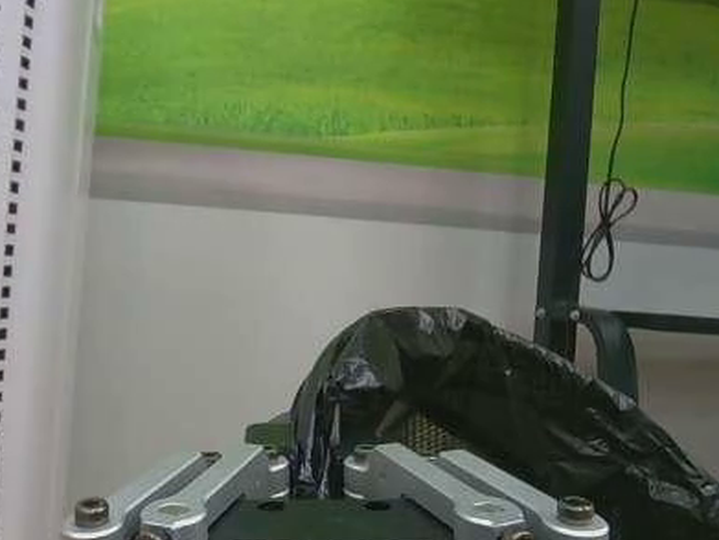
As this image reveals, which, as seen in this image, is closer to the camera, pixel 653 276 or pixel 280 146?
pixel 280 146

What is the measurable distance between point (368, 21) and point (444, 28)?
0.115 meters

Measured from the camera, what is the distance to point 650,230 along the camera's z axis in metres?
1.181

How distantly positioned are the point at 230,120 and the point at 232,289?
0.237 meters

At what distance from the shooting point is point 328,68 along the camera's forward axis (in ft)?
3.408

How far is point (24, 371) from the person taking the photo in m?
0.463

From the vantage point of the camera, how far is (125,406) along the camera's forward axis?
964 millimetres

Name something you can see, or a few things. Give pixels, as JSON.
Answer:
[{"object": "bin", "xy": [545, 427]}]

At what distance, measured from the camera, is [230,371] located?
1.003m

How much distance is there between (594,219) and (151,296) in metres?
0.665

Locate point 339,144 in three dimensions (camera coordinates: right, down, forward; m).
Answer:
(-0.031, -0.180, 1.044)

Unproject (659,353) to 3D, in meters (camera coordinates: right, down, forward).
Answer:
(0.460, 0.130, 1.184)

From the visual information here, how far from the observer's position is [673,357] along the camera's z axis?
3.907 ft

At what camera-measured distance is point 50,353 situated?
1.647 feet

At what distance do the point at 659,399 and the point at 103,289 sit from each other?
85.7cm

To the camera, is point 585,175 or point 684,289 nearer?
point 585,175

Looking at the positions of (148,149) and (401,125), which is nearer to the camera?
(148,149)

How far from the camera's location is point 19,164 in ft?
1.504
